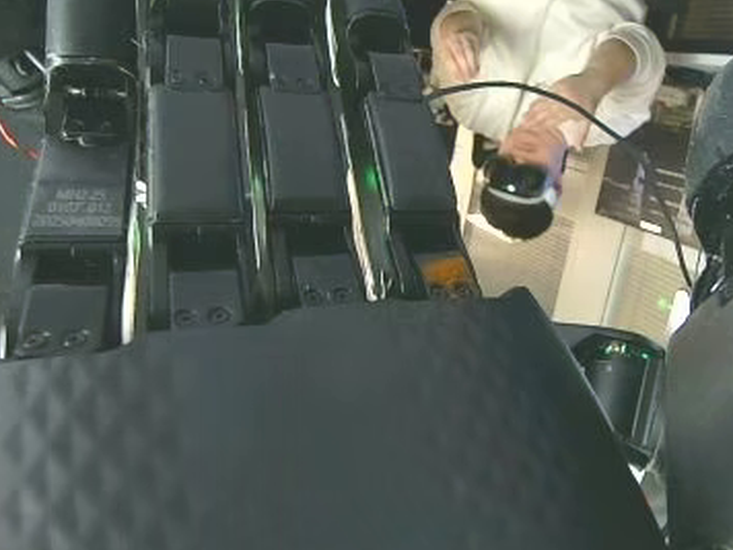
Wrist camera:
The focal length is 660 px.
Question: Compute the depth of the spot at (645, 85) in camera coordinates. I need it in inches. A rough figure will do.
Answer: roughly 50 in

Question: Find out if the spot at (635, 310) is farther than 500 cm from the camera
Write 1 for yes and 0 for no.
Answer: 0

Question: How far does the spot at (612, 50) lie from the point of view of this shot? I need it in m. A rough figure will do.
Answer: roughly 1.21 m

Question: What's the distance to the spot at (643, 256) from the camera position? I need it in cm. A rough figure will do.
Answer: roughly 199 cm

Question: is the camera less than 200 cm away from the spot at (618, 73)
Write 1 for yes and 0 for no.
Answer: 1

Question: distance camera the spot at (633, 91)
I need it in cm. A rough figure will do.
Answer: roughly 126 cm

